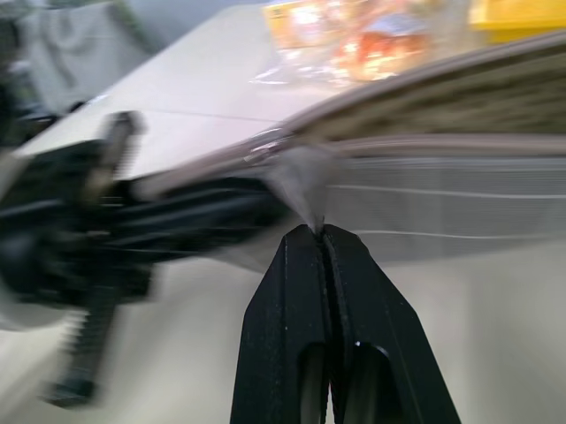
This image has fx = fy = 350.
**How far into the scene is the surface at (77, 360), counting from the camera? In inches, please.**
4.3 in.

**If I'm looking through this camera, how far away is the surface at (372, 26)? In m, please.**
0.326 m.

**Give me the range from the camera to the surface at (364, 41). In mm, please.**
332 mm.

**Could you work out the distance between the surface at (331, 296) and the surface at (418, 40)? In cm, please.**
32.4 cm.

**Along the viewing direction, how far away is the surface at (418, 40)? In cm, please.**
31.7 cm.

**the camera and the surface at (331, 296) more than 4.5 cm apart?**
Yes.

